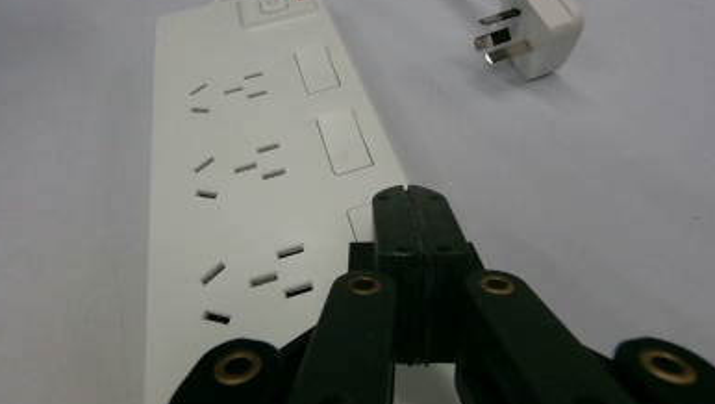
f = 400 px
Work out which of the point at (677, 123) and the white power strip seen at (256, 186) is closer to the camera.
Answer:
the white power strip seen at (256, 186)
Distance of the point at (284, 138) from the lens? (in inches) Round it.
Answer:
6 in
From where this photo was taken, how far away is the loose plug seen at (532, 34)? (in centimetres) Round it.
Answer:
17 cm
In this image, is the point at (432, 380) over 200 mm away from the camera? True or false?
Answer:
false
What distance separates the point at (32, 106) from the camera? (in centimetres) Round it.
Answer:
21 cm
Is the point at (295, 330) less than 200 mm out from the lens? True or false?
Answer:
true
